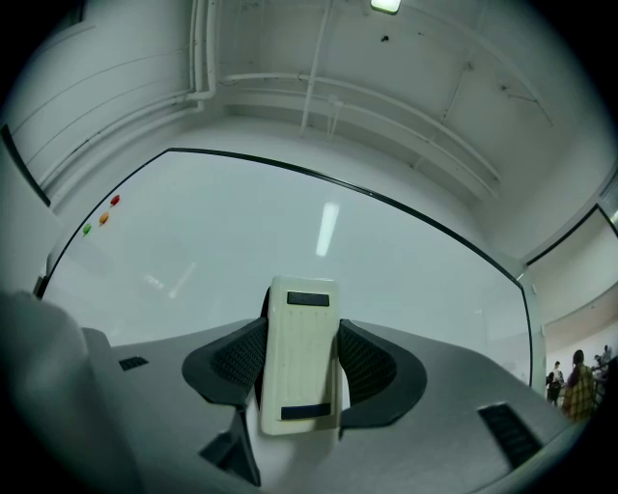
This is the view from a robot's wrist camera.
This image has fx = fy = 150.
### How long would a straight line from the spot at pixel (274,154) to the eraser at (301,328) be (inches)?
Approximately 48.2 inches

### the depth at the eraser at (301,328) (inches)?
Approximately 3.6 inches

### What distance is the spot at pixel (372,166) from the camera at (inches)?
Approximately 46.8 inches

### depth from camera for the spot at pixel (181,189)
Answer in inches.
Approximately 8.1 inches

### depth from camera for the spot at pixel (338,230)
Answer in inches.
Approximately 7.3 inches

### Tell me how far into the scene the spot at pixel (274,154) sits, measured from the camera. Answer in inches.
Approximately 39.5 inches

